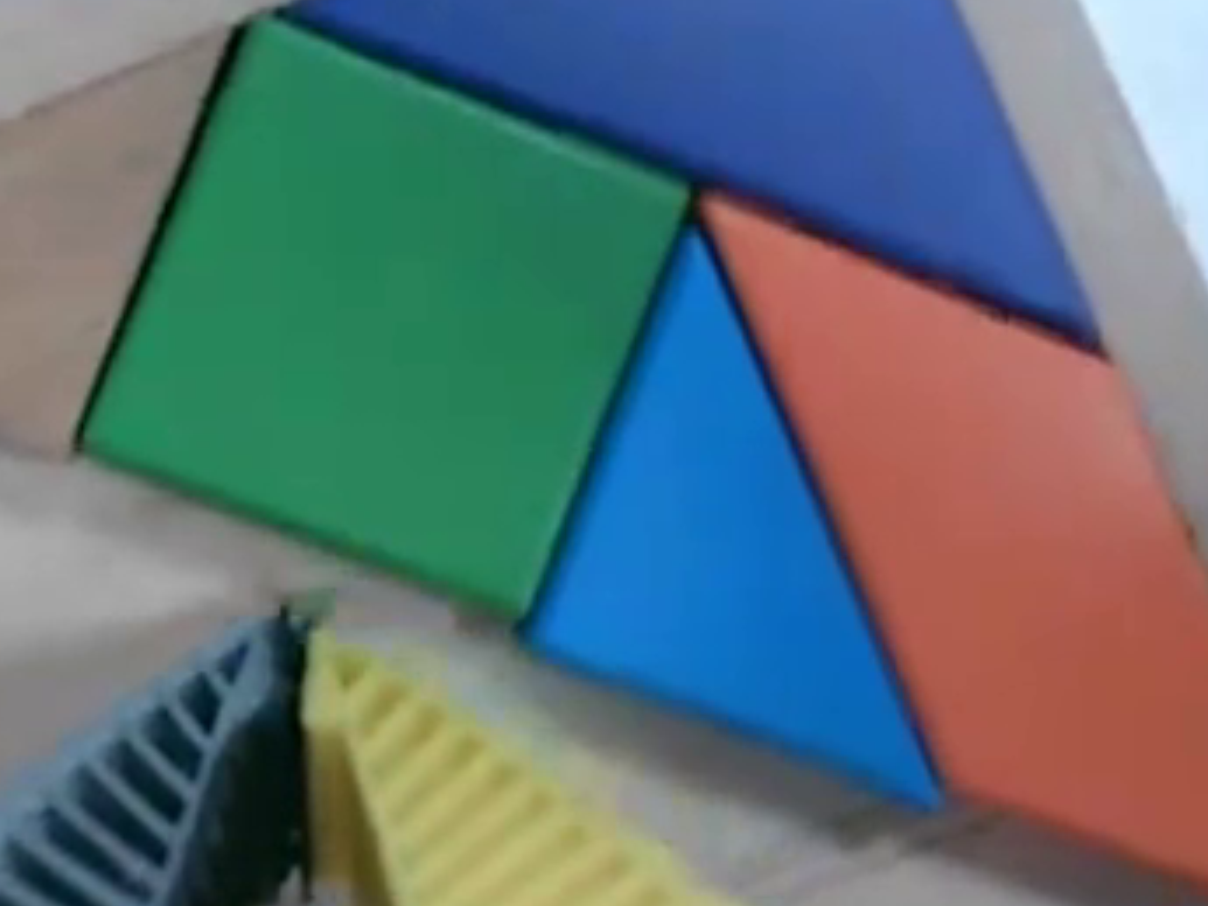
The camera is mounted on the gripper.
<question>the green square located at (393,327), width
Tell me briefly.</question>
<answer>3.6 cm or so.</answer>
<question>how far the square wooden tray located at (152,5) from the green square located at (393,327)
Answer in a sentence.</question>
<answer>That's roughly 3.1 cm.</answer>
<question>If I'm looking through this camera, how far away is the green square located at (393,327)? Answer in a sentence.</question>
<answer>That's 11.9 cm.</answer>
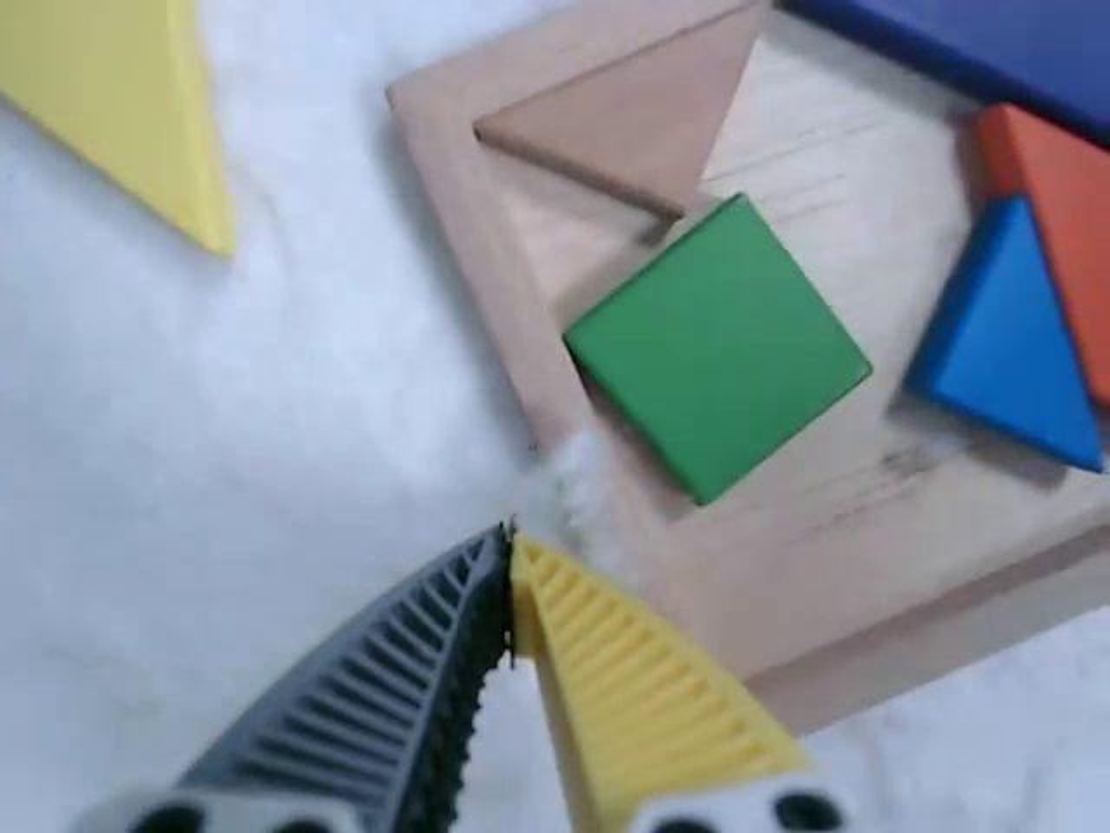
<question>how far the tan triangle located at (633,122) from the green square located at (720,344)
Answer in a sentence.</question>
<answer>That's roughly 3.7 cm.</answer>
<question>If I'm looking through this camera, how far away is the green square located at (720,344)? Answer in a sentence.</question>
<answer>That's 12.3 cm.</answer>
